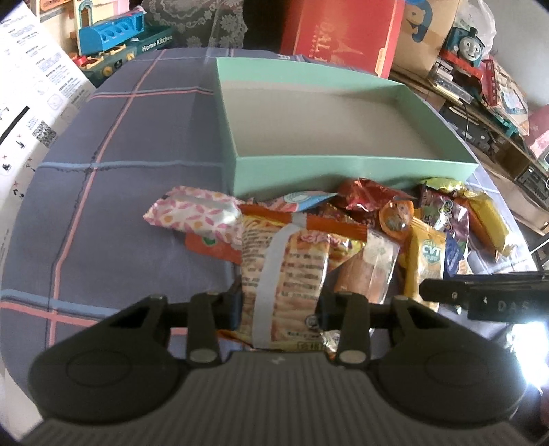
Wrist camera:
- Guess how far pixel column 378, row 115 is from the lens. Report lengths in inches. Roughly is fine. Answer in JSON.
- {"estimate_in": 16}
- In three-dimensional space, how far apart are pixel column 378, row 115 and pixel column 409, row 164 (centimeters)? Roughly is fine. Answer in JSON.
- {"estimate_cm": 20}
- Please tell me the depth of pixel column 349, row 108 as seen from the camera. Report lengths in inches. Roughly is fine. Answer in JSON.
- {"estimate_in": 16}
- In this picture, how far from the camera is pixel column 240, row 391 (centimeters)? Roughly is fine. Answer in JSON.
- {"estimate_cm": 5}
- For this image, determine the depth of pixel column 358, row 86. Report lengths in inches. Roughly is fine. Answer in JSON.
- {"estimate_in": 17}
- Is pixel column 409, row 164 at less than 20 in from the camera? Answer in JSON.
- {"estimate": true}
